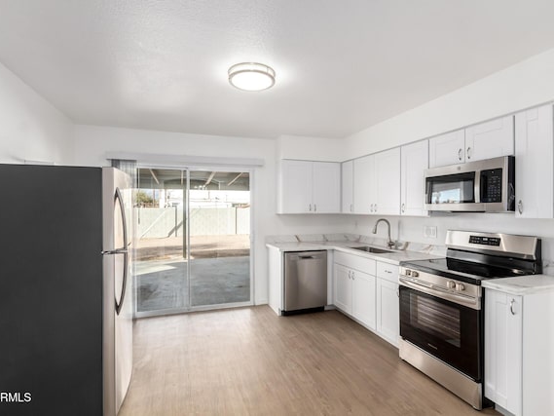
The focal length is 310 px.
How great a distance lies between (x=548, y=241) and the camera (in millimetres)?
2397

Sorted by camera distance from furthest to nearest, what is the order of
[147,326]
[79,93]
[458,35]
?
1. [147,326]
2. [79,93]
3. [458,35]

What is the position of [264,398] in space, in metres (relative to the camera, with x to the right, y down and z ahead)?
(-0.10, 1.46, 2.35)

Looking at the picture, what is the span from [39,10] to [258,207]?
333 centimetres

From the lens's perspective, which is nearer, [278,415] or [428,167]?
[278,415]

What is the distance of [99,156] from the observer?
395 centimetres

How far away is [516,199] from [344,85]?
1.61m

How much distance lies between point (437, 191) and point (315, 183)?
1.88m

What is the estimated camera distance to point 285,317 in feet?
13.4

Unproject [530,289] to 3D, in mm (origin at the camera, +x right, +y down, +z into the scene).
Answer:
(1632, 528, 2004)

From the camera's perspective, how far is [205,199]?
4.41 metres

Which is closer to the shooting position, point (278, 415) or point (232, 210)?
point (278, 415)

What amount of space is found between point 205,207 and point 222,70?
94.1 inches

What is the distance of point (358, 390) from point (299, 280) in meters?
1.77

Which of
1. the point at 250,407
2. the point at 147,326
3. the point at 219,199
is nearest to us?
the point at 250,407

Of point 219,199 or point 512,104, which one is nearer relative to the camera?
point 512,104

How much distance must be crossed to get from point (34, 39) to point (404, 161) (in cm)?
338

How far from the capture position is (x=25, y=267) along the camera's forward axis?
1.83 metres

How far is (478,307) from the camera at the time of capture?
2.21m

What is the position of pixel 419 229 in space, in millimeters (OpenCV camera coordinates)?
(1695, 256, 3694)

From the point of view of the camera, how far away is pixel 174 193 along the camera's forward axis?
169 inches

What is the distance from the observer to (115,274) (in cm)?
202

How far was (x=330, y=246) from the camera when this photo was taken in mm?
4298
